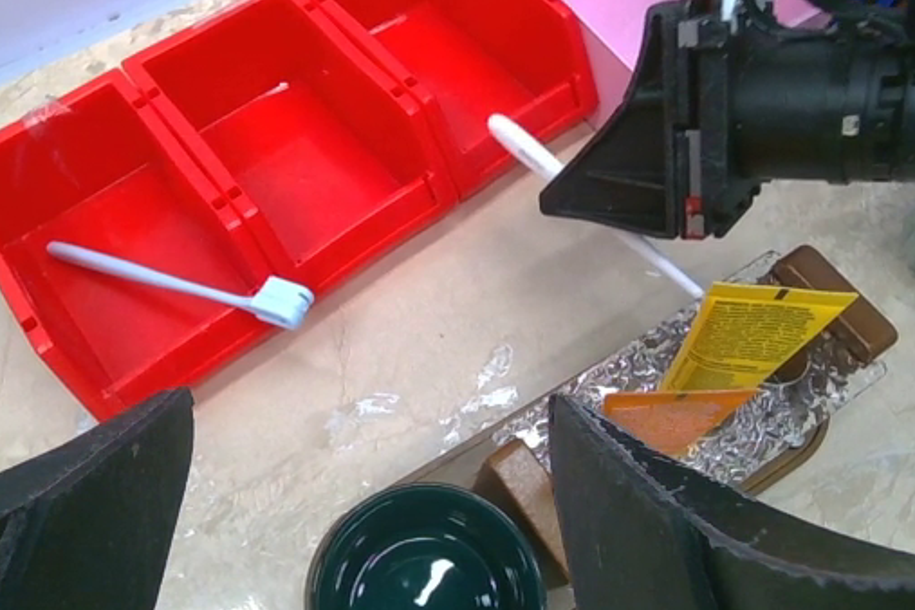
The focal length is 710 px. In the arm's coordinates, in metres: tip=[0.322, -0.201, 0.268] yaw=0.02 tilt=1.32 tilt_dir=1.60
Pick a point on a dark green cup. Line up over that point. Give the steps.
Dark green cup: at (425, 582)
Spot straight below the gripper: (400, 539)
Error right in the picture: about 0.011 m
Error up in the picture: about -0.015 m
Picture right, in the arm's axes = (cos(yaw), sin(yaw)) = (cos(0.02), sin(0.02)) = (1.000, 0.020)
Picture up, in the arm's axes = (-sin(yaw), cos(yaw)) = (-0.020, 1.000)
Move = error right * picture right + error up * picture up = 0.011 * (1.000, 0.020) + (-0.015) * (-0.020, 1.000) = (0.011, -0.015) m
Goal = tip + move = (0.322, -0.201) + (0.011, -0.015) = (0.333, -0.216) m
Distance to move = sqrt(0.011^2 + (-0.015)^2) = 0.019 m
Lined up to begin with (within 0.02 m)? 0.019 < 0.02, so yes
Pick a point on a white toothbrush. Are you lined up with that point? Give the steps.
White toothbrush: at (280, 302)
Spot straight below the gripper: (400, 539)
Error right in the picture: about -0.063 m
Error up in the picture: about 0.120 m
Picture right, in the arm's axes = (cos(yaw), sin(yaw)) = (cos(0.02), sin(0.02)) = (1.000, 0.020)
Picture up, in the arm's axes = (-sin(yaw), cos(yaw)) = (-0.020, 1.000)
Move = error right * picture right + error up * picture up = -0.063 * (1.000, 0.020) + 0.120 * (-0.020, 1.000) = (-0.065, 0.119) m
Goal = tip + move = (0.322, -0.201) + (-0.065, 0.119) = (0.257, -0.082) m
Distance to move = sqrt((-0.065)^2 + 0.119^2) = 0.136 m
Lined up (within 0.02 m)? 0.136 >= 0.02, so no
